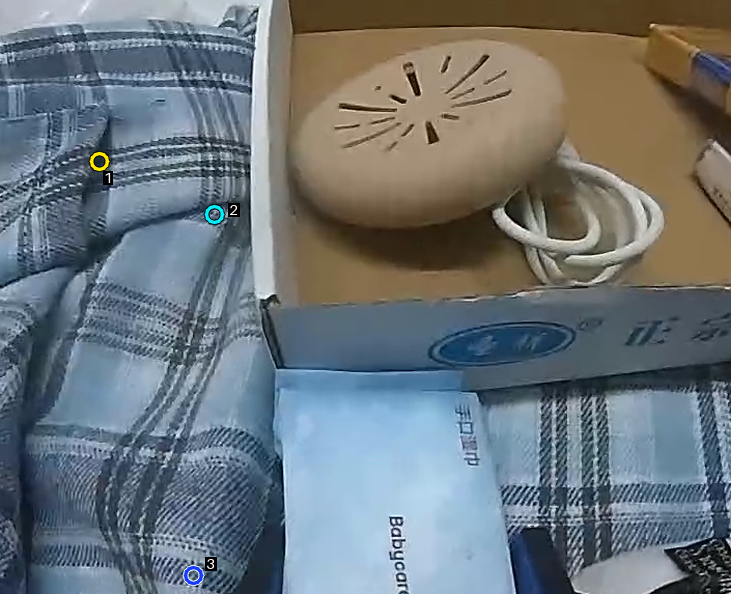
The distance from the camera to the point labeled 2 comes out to 17.9 centimeters.
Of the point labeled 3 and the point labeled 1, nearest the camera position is the point labeled 3.
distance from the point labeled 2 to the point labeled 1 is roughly 3.8 centimeters
